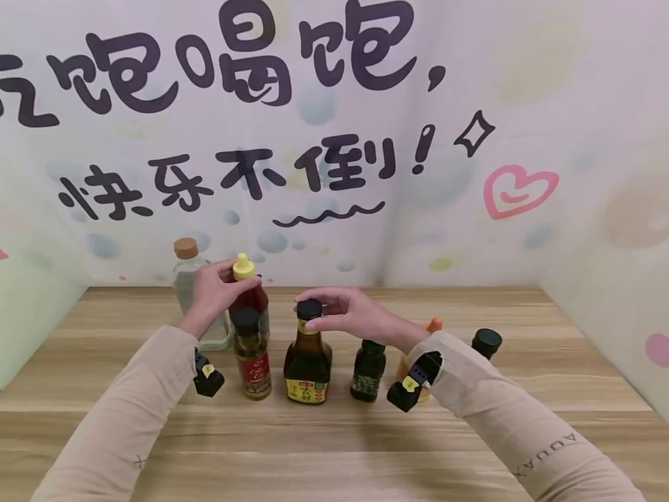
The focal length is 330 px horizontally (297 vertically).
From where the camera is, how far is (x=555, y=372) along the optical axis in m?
0.611

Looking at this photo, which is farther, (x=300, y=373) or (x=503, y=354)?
(x=503, y=354)

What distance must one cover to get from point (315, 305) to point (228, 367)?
0.263 m

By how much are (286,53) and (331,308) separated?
372mm

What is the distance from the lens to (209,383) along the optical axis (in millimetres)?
378

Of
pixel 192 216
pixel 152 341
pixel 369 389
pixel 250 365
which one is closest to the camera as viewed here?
pixel 152 341

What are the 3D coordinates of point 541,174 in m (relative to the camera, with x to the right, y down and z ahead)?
(0.354, -0.146, 0.619)

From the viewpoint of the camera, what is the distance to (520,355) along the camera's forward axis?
2.122ft

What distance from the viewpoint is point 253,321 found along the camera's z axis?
1.314 ft

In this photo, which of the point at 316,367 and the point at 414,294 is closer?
the point at 316,367

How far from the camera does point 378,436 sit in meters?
0.477

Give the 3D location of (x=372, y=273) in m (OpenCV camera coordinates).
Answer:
(0.080, 0.054, 0.731)

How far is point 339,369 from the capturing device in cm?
56.6

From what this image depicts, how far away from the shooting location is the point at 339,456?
449 mm

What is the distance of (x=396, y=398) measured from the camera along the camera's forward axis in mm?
391

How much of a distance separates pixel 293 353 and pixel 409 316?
35.2 centimetres

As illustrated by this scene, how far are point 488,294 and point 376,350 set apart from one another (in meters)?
0.420

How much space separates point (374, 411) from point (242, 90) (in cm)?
55.0

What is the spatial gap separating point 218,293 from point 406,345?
238mm

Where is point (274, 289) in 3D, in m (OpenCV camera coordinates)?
(-0.142, 0.100, 0.765)

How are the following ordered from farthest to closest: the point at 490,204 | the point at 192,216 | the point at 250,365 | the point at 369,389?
1. the point at 490,204
2. the point at 192,216
3. the point at 369,389
4. the point at 250,365

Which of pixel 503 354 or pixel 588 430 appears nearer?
pixel 588 430

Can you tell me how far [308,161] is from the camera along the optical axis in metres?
0.527
